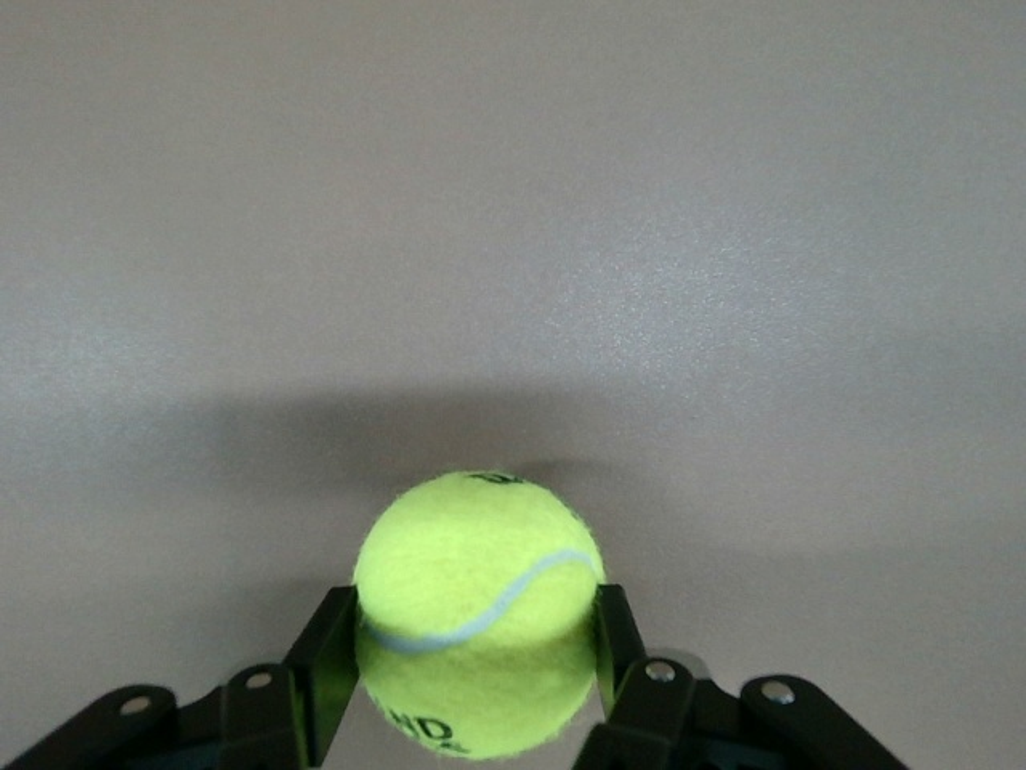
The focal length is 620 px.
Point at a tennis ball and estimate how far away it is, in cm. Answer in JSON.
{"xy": [478, 576], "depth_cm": 13.9}
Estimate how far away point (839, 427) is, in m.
0.19
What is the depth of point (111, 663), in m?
0.20
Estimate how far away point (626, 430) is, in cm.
19.0
